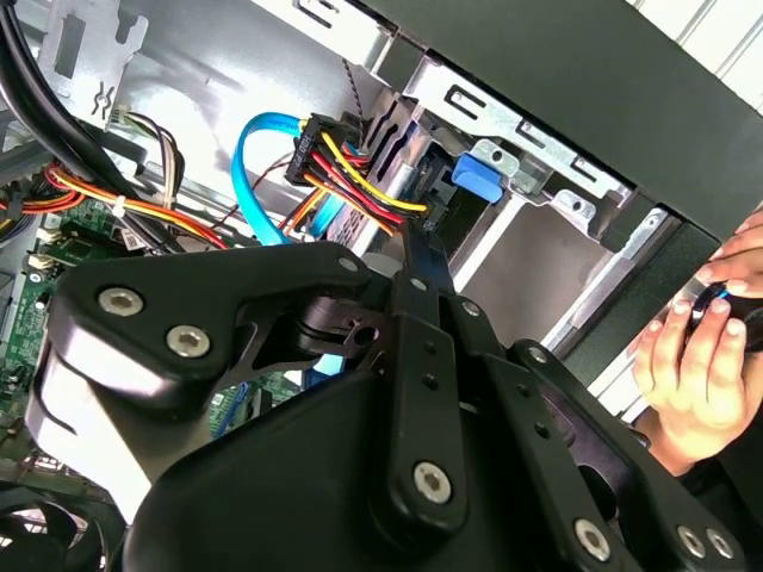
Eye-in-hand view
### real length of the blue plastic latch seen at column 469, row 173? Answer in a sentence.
The true length of the blue plastic latch seen at column 469, row 173, not its pixel size, is 0.017 m.

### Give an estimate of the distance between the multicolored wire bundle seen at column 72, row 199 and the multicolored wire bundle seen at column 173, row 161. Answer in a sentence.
The distance of the multicolored wire bundle seen at column 72, row 199 from the multicolored wire bundle seen at column 173, row 161 is about 0.068 m.

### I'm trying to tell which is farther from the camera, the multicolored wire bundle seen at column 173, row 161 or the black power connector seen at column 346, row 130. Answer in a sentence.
Between the multicolored wire bundle seen at column 173, row 161 and the black power connector seen at column 346, row 130, the object deeper in the scene is the multicolored wire bundle.

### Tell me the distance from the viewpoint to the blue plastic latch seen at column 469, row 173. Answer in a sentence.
The depth of the blue plastic latch seen at column 469, row 173 is 0.149 m.

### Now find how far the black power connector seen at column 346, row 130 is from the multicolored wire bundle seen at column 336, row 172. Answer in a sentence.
In the real scene, the multicolored wire bundle seen at column 336, row 172 and the black power connector seen at column 346, row 130 are separated by 0.014 m, point to point.

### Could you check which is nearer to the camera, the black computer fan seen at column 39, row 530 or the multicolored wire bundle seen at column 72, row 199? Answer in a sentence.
In the comparison between the black computer fan seen at column 39, row 530 and the multicolored wire bundle seen at column 72, row 199, the closer to the camera is the multicolored wire bundle.

